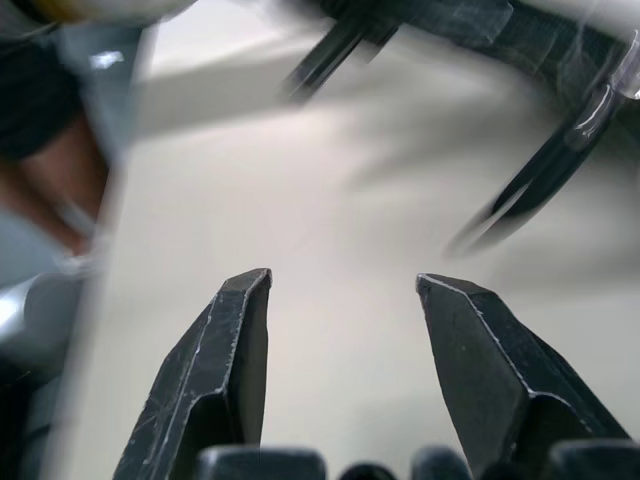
distance to the spot at pixel <73, 92> minus distance to the spot at pixel <447, 404> ... 86 cm
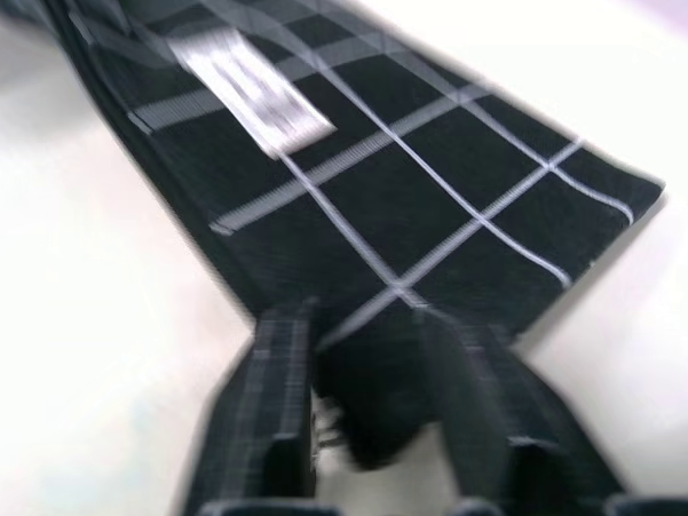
distance to the spot at pixel <324, 69> minus distance to the spot at pixel <268, 293> ... 5 cm
